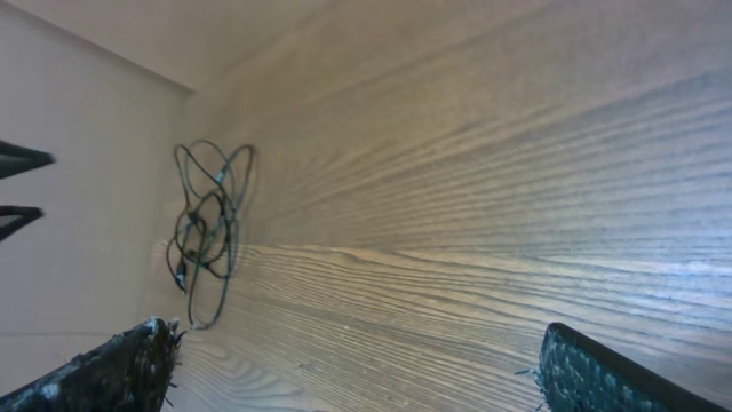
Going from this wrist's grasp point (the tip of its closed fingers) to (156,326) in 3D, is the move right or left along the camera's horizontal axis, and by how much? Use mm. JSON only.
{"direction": "left", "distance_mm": 48}

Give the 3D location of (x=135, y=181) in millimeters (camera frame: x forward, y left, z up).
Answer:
(892, 549, 55)

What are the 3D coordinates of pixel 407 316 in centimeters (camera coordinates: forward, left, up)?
(34.2, -4.2, -10.3)

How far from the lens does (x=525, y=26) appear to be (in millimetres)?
326

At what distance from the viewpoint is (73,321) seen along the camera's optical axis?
0.79 metres

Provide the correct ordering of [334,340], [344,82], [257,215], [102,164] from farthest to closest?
1. [102,164]
2. [257,215]
3. [344,82]
4. [334,340]

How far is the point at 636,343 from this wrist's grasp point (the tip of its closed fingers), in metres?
0.22

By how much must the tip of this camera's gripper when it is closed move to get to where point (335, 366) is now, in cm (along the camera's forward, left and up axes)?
(29.7, 2.8, -13.7)

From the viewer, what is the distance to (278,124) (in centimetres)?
59.9

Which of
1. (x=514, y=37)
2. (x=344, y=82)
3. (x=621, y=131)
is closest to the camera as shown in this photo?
(x=621, y=131)

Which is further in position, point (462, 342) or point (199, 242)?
point (199, 242)

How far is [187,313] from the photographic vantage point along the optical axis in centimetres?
68.0

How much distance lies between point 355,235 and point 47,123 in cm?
78.5

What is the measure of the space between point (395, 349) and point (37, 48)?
95.4 cm

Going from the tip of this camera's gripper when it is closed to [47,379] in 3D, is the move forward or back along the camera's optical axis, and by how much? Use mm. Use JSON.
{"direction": "back", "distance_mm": 33}

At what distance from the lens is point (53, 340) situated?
0.76 metres

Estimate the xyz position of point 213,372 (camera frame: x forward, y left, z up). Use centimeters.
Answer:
(56.5, 22.9, -25.8)

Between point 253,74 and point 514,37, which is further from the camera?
point 253,74

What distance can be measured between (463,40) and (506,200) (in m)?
0.18

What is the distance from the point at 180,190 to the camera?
0.85 meters

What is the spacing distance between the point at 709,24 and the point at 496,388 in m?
0.28

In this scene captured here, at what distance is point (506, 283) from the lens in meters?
0.29

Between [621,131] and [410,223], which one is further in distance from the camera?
[410,223]

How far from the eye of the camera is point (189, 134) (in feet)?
2.96

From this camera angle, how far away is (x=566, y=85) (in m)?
0.29

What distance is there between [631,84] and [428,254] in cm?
20.2

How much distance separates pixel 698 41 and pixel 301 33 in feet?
1.73
